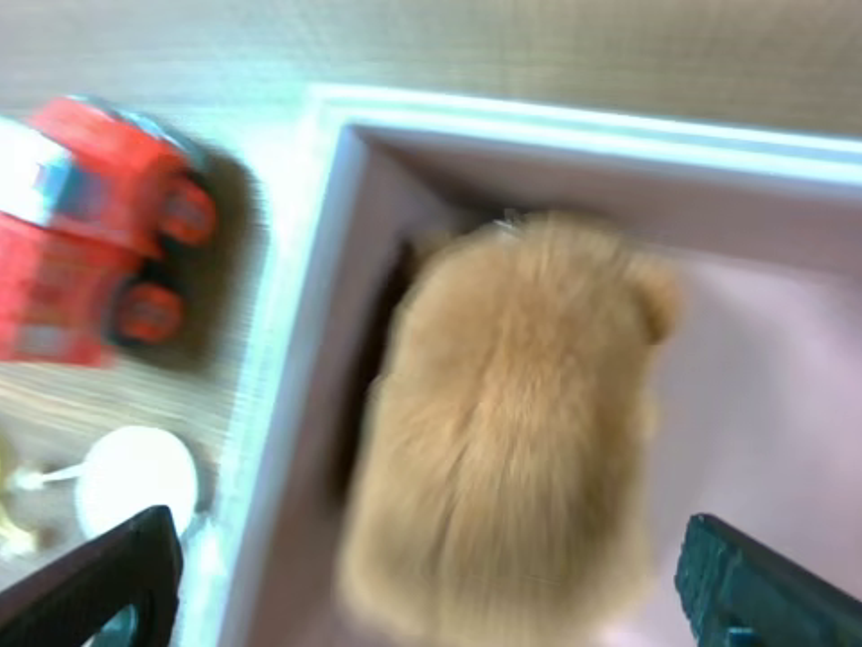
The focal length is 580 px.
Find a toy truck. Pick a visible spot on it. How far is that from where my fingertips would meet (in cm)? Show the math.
Where the fingertips would meet: pixel (438, 535), depth ≈ 9.5 cm
Toy truck: pixel (63, 207), depth ≈ 19.4 cm
Ahead = object depth - fingertip depth = 19.4 - 9.5 = 9.9 cm
Right of the fingertips ≈ -12.6 cm
Down from the fingertips ≈ -7.3 cm
Distance = sqrt(ahead^2 + right^2 + down^2) = sqrt(9.9^2 + (-12.6)^2 + (-7.3)^2) = 17.6 cm
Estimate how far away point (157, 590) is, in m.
0.086
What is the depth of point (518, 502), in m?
0.117
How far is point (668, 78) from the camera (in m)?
0.197
